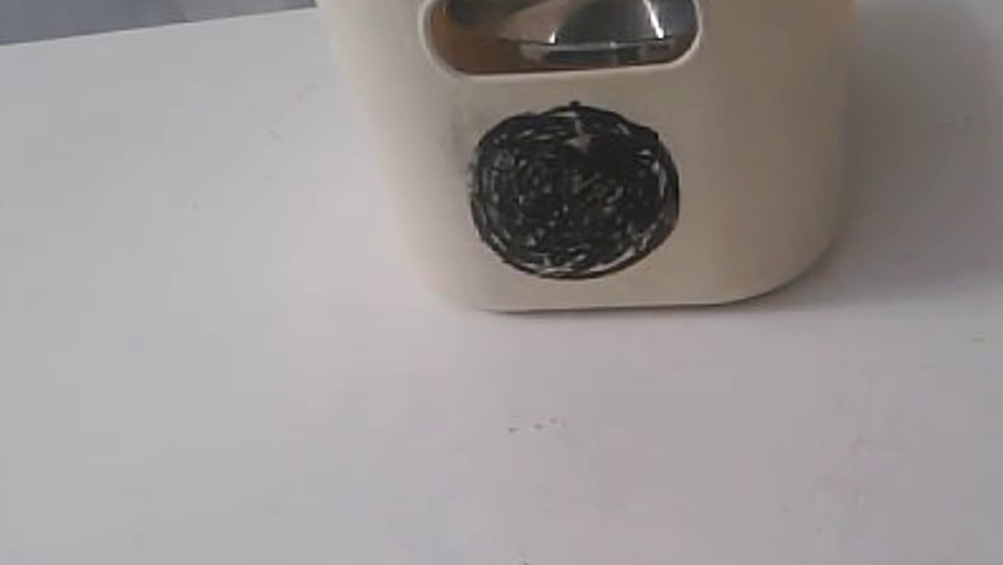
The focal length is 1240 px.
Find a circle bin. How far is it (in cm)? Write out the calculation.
Position in the image: (596, 171)
Opposite edges: (350, 88), (847, 88)
Size in pixels = 847 − 350 = 497 px
Actual size ≈ 15.5 cm
Distance = focal length × actual size / size in pixels = 1240 × 15.5 / 497 = 38.7 cm
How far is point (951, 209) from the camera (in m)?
0.460
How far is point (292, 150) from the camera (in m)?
0.557
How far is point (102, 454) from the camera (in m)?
0.402
